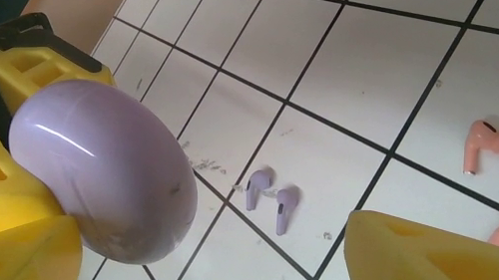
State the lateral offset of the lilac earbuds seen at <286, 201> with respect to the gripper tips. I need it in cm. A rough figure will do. 6 cm to the right
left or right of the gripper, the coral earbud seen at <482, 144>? Right
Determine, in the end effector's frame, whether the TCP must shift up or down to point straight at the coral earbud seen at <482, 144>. Down
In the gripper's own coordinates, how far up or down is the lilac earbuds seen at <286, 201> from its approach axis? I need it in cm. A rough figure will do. 13 cm down
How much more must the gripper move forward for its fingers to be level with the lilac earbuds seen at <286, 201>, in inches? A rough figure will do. 6 in
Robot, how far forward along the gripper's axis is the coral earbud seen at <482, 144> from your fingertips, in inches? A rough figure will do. 5 in
